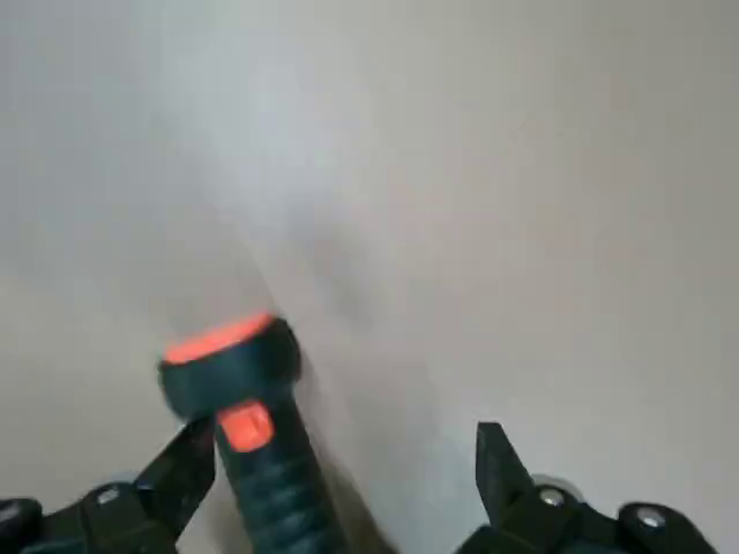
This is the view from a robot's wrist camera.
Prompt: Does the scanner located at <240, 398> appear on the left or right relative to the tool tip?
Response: Left.

